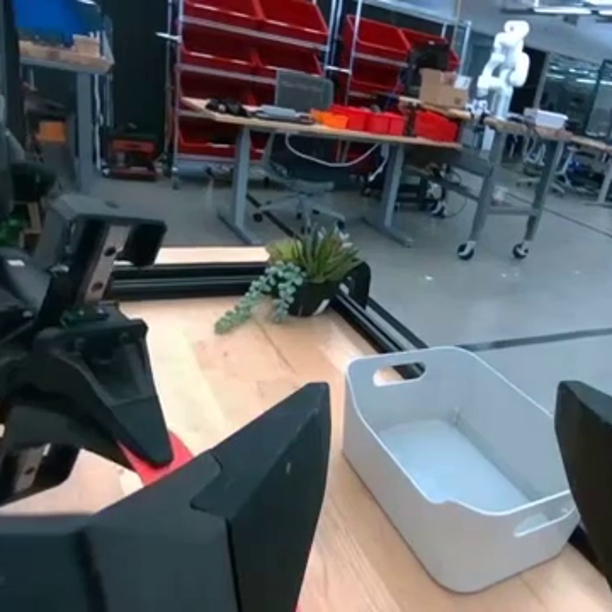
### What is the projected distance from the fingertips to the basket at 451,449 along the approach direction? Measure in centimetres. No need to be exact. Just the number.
33

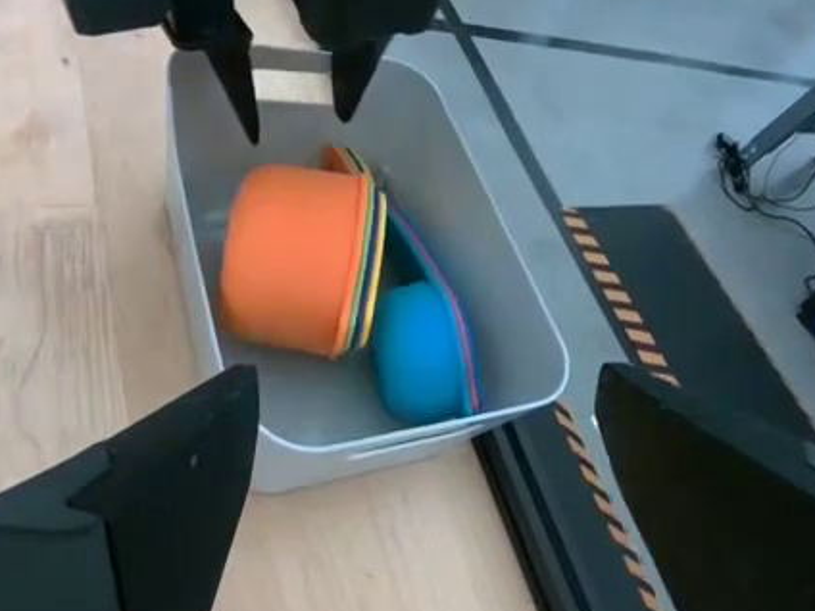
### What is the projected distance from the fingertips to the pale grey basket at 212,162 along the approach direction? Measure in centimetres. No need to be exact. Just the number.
23

